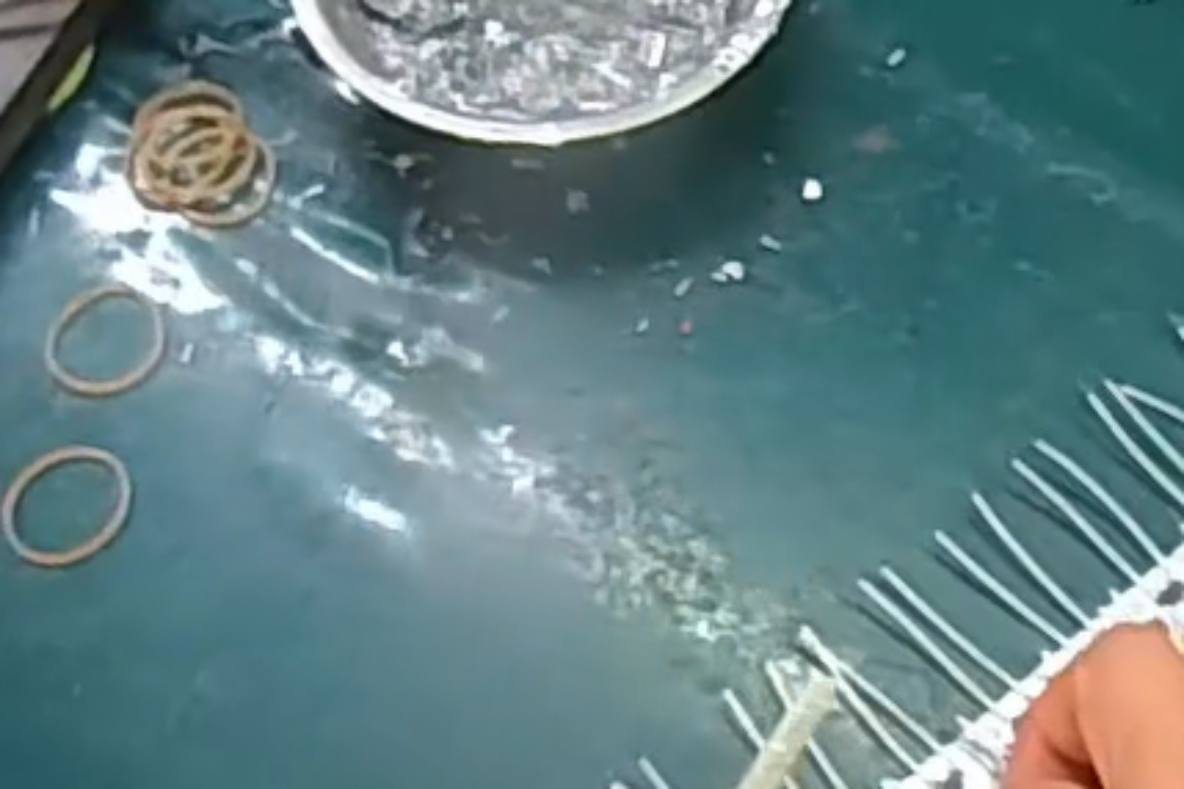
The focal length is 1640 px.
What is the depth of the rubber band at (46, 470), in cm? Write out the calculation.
Edges: (0, 507), (132, 507)
Real size ≈ 3.1 cm
Apparent size = 132 − 0 = 132 px
Distance = focal length × real size ÷ apparent size = 1640 × 3.1 ÷ 132 = 38.5 cm
